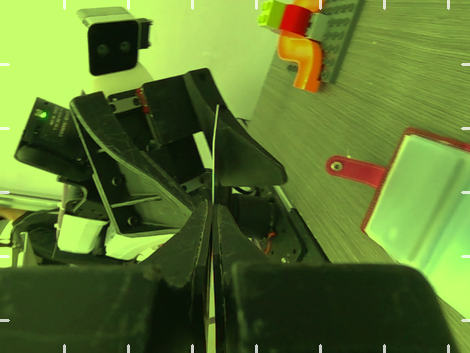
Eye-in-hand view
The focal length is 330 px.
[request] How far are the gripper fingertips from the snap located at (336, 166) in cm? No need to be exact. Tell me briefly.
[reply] The Euclidean distance from the gripper fingertips to the snap located at (336, 166) is 20 cm.
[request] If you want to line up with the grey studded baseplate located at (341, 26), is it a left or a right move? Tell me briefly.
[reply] To reach the grey studded baseplate located at (341, 26), the hand has to go right.
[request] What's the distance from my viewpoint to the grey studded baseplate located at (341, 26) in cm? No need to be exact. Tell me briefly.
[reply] The grey studded baseplate located at (341, 26) appears at a camera distance of 39 cm.
